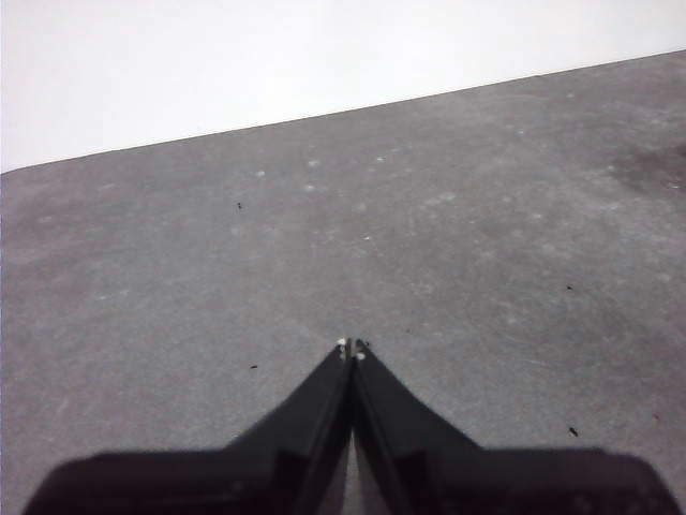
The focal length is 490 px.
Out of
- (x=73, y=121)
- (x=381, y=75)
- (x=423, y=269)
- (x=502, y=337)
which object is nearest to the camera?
(x=502, y=337)

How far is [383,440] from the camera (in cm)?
8.2

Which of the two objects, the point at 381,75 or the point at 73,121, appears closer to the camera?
the point at 73,121

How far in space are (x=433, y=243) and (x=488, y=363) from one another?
14.4cm

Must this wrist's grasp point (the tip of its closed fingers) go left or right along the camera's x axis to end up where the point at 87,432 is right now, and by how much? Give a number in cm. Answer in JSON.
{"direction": "left", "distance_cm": 14.8}

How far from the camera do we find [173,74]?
0.681 meters

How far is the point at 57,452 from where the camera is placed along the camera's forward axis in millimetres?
265

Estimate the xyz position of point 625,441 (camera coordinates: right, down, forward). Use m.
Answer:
(0.133, 0.089, 0.236)

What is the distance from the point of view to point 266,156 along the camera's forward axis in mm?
636

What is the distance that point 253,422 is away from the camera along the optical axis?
0.881 feet

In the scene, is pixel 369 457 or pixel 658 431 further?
pixel 658 431

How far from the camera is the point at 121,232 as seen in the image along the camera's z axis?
48.7 cm

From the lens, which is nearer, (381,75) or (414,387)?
(414,387)

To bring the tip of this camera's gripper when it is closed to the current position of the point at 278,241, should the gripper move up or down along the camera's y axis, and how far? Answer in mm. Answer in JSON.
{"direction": "up", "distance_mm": 41}

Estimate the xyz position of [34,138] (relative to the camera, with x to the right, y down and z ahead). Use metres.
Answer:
(-0.439, -0.165, 0.678)

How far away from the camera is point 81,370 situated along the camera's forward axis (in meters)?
0.319

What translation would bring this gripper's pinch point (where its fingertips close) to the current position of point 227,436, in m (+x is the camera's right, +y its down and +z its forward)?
(-0.066, 0.069, 0.130)

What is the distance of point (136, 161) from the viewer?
67.5 cm

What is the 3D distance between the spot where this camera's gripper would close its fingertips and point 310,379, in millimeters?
28

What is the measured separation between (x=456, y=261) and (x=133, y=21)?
54.2cm

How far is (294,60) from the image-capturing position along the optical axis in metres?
0.716

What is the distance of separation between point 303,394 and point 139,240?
0.418 m

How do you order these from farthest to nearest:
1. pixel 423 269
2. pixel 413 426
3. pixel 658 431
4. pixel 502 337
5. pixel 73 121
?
pixel 73 121, pixel 423 269, pixel 502 337, pixel 658 431, pixel 413 426

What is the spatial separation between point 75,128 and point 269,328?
53.3cm

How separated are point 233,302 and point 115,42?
1.557ft

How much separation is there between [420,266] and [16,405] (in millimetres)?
285

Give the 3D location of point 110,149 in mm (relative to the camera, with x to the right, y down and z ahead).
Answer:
(-349, -158, 713)
